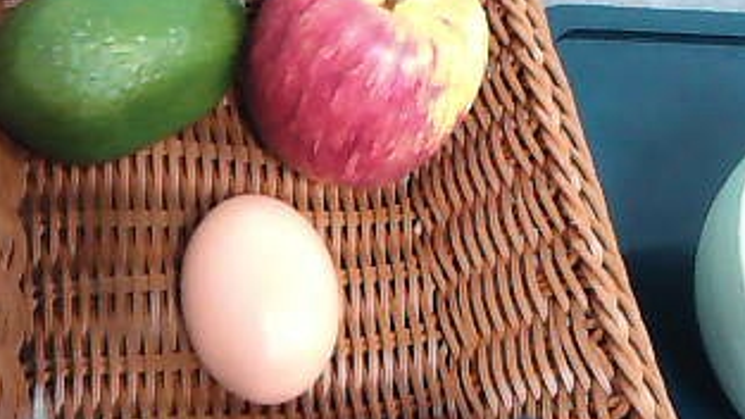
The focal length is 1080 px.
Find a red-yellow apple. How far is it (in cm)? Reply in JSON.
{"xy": [370, 41], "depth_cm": 30.0}
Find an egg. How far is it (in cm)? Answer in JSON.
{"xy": [258, 270], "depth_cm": 29.6}
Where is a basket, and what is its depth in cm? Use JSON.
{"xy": [27, 267], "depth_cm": 31.4}
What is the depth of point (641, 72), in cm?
43.6
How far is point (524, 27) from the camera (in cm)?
34.4
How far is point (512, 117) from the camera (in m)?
0.342
